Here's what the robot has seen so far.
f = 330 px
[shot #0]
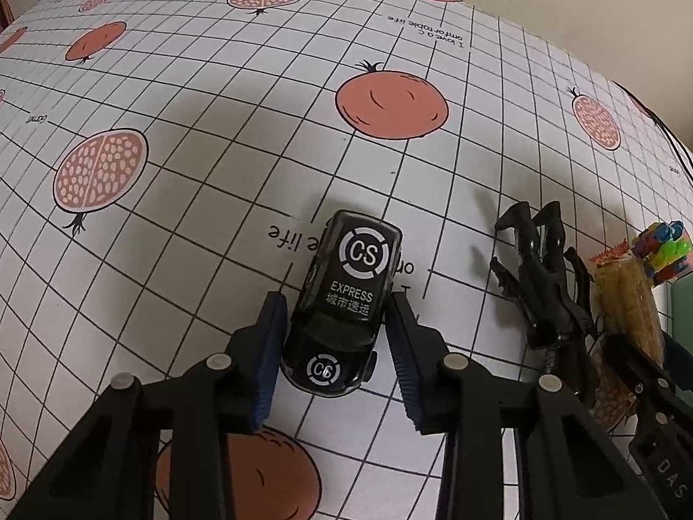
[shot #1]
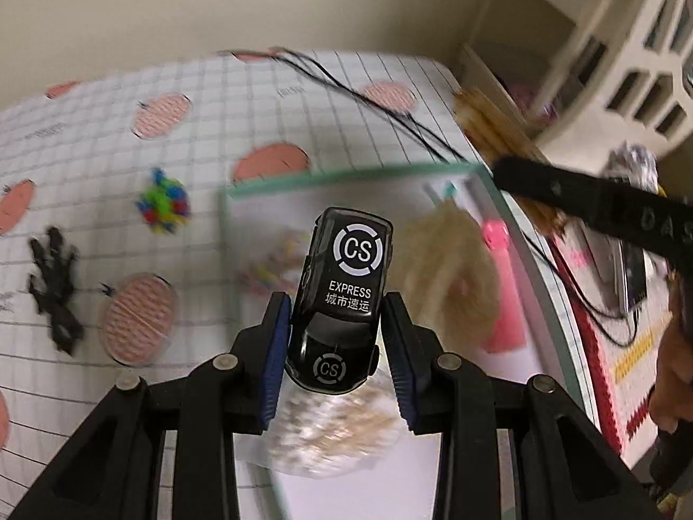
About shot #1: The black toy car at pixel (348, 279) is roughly 2.8 cm across.
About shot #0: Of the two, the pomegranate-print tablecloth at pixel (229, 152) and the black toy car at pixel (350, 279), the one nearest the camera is the black toy car.
